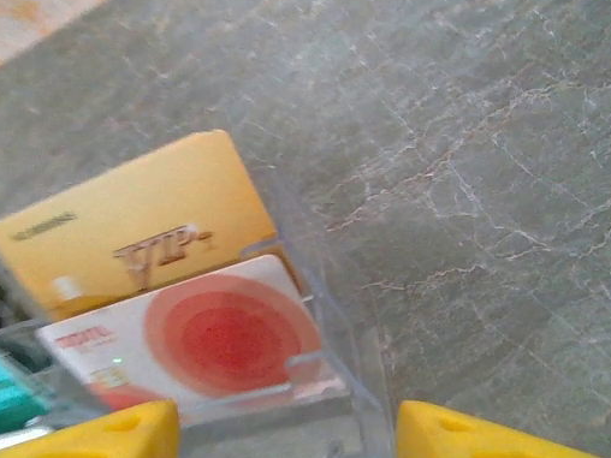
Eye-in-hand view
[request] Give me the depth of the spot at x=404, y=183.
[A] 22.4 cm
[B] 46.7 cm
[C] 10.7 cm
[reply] A
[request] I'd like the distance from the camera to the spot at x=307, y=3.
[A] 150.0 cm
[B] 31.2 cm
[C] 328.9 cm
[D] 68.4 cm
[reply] B
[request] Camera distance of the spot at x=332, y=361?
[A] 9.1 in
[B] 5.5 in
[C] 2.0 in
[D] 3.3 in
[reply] B
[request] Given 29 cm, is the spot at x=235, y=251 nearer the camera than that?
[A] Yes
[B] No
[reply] A
